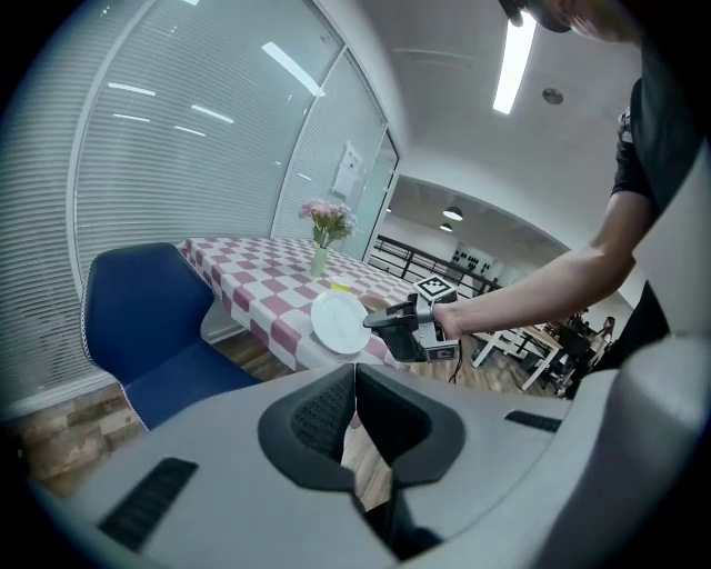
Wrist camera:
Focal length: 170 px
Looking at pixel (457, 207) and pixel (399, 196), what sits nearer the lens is pixel (457, 207).
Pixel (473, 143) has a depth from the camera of 2.03 meters.
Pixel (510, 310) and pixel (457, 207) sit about 4.35 meters from each other.
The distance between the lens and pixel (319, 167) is 1.20 meters.
